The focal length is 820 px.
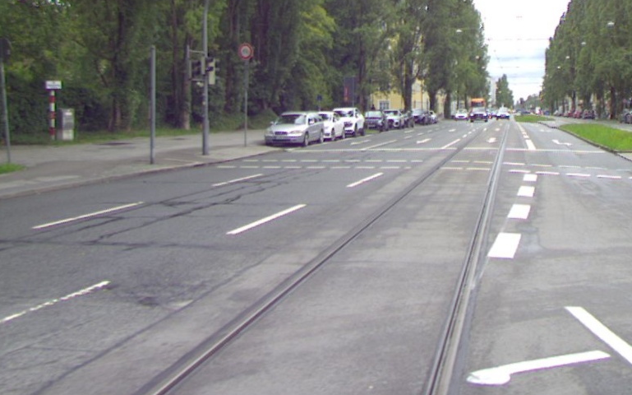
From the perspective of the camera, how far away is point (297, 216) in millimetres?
11249

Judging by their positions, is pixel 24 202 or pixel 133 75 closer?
pixel 24 202

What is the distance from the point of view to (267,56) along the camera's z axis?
180 feet

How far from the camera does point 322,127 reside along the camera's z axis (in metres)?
37.3

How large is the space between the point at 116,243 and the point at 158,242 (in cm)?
50

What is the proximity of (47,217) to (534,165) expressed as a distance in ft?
40.1

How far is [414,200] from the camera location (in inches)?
502

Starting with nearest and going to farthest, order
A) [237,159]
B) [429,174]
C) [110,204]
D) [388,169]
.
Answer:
[110,204] → [429,174] → [388,169] → [237,159]

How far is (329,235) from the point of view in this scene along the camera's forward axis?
9429 mm

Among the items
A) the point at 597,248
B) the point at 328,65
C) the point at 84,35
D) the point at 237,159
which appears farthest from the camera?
the point at 328,65

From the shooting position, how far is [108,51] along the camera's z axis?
4075cm

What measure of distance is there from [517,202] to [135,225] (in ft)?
18.4

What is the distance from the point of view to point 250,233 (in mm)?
9771

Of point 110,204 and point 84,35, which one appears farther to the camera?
point 84,35

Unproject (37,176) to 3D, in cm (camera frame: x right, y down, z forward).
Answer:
(-613, -47, 1828)

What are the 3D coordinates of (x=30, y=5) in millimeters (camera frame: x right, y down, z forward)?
(-10845, -7038, 30874)

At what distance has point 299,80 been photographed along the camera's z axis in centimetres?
6484

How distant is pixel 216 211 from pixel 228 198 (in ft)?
5.51

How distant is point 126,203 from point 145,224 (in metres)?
2.61

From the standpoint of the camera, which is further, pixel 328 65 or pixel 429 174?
pixel 328 65

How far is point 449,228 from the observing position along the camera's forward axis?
9756 millimetres

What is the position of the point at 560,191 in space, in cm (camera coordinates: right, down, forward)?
(428, -10, 1415)

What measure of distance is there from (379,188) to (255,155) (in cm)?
1331
